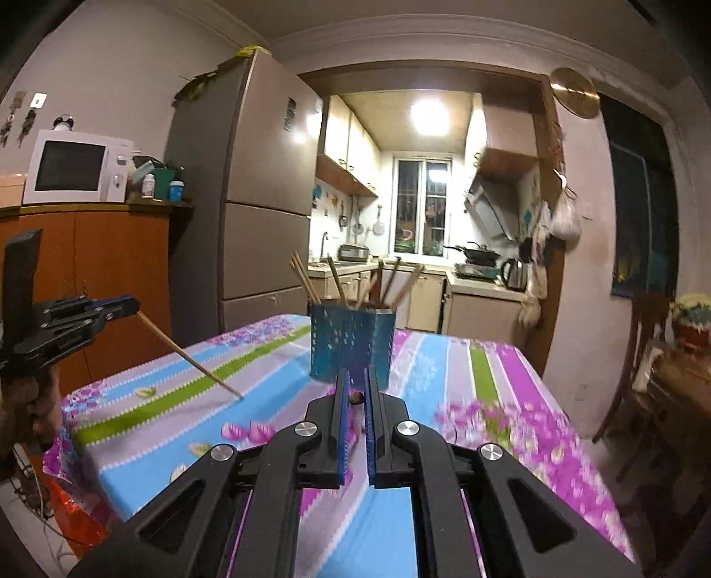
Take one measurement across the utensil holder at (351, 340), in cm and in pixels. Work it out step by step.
Real span ~ 13.8 cm
Edges: (311, 340), (391, 349)
Span in the image = sqrt((391 - 311)**2 + (349 - 340)**2) = 81 px
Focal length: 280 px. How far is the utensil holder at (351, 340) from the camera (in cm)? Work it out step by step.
Distance from the camera = focal length * real span / span in the image = 280 * 13.8 / 81 = 47.7 cm
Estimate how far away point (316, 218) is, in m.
2.667
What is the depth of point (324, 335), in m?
0.455
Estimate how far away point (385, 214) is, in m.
3.426
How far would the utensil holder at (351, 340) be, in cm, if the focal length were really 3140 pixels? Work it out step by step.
Distance from the camera = focal length * real span / span in the image = 3140 * 13.8 / 81 = 535.0 cm
